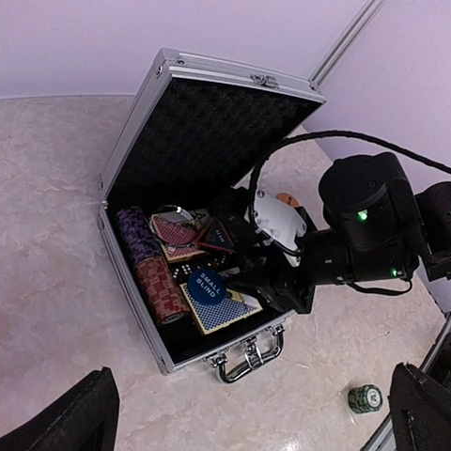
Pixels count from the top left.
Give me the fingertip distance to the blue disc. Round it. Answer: 29 centimeters
